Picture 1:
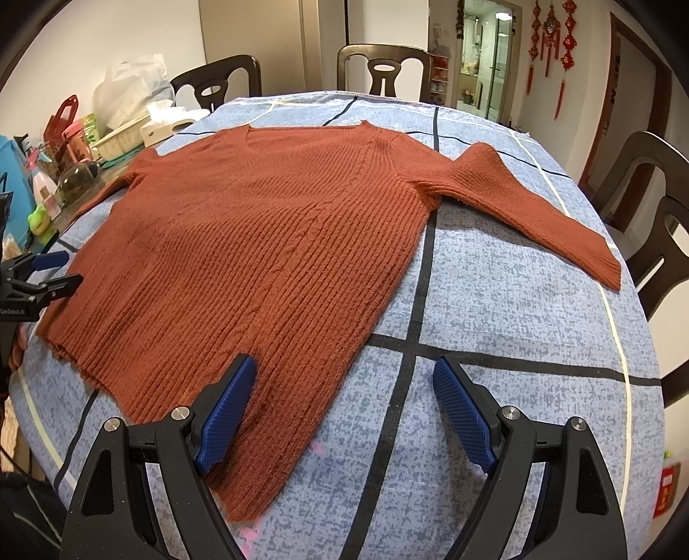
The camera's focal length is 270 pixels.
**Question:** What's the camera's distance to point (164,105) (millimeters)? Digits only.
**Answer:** 472

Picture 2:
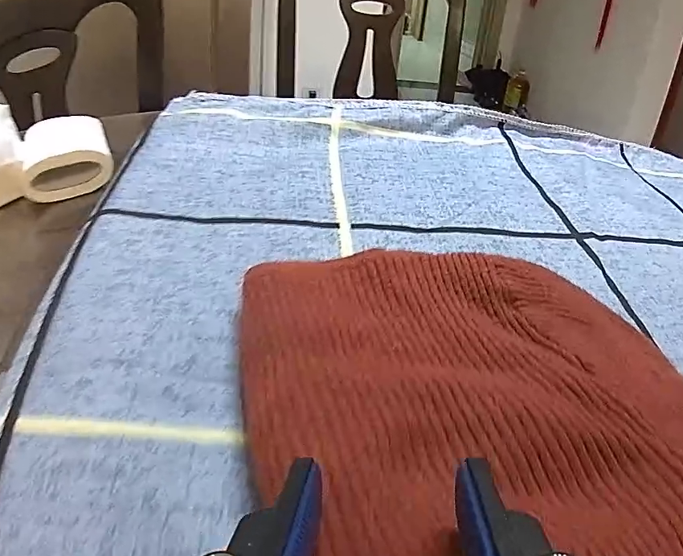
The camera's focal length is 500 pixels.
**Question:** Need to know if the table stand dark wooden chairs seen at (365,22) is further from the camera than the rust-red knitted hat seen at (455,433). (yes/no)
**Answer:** Yes

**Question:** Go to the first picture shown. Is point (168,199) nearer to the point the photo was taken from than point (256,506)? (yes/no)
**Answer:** No

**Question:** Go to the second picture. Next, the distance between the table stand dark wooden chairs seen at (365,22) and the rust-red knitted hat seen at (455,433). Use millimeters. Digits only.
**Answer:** 1010

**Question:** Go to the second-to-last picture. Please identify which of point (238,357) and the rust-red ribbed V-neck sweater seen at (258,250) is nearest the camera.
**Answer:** point (238,357)

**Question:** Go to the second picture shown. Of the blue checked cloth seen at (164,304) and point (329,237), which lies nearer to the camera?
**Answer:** blue checked cloth seen at (164,304)

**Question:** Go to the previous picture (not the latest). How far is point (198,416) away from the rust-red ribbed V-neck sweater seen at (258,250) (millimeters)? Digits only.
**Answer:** 103

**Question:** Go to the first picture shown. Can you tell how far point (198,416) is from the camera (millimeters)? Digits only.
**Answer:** 69

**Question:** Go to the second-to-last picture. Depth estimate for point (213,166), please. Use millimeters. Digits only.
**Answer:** 263

